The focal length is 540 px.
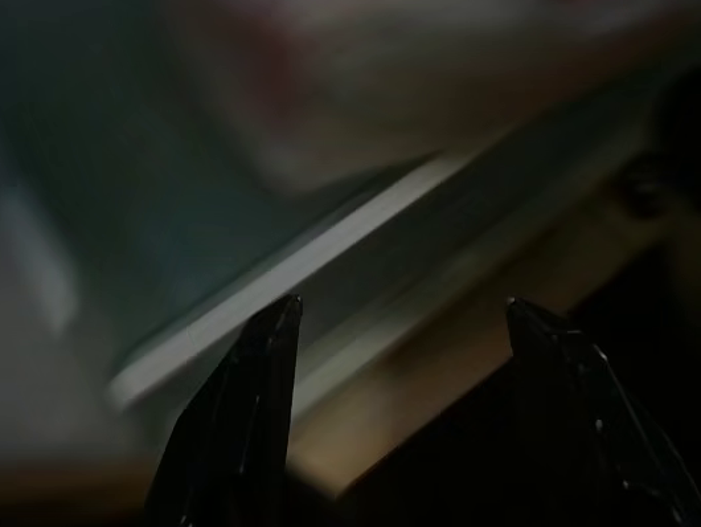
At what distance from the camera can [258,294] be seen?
23.2cm

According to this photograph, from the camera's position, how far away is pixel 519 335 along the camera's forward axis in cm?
10.4

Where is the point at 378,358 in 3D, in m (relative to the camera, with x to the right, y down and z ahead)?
(0.024, 0.079, 0.453)

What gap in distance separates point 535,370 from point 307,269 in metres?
0.15

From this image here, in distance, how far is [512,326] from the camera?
0.11 m

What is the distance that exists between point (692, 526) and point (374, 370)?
460mm

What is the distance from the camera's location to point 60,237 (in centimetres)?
24.2

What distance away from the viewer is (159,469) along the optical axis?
7.1cm

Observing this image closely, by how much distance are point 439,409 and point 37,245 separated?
376mm

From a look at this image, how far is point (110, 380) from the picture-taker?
212mm

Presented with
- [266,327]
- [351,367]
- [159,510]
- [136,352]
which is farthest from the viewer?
[351,367]

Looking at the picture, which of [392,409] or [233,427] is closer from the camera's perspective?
[233,427]

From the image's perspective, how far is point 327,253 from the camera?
0.24m

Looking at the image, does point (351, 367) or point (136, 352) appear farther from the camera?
point (351, 367)

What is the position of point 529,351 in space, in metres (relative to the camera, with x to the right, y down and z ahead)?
(0.033, 0.016, 0.098)

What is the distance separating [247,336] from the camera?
0.09 m

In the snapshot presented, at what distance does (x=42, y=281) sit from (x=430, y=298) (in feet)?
1.00

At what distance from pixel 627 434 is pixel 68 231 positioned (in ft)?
0.80

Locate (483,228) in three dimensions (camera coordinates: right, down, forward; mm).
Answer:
(106, -28, 424)

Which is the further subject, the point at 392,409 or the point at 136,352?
the point at 392,409

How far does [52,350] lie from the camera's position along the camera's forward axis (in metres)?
0.19

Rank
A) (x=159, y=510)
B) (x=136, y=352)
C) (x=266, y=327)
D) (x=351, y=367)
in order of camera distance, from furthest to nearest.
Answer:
1. (x=351, y=367)
2. (x=136, y=352)
3. (x=266, y=327)
4. (x=159, y=510)

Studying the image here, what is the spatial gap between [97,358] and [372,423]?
1.084ft
